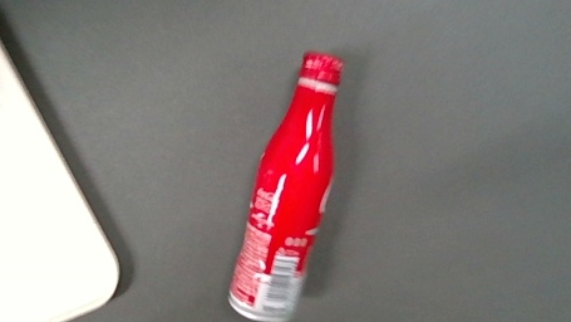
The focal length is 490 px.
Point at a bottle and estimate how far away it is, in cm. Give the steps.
Position in the image: (295, 170)
Opposite edges: (258, 319), (324, 54)
Span in the image = sqrt((324 - 258)**2 + (319 - 54)**2) = 273 px
Real span ~ 17.9 cm
Distance from the camera = focal length * real span / span in the image = 490 * 17.9 / 273 = 32.1 cm
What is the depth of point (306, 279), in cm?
36.9
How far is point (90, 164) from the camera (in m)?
0.360
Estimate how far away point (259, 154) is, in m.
0.350
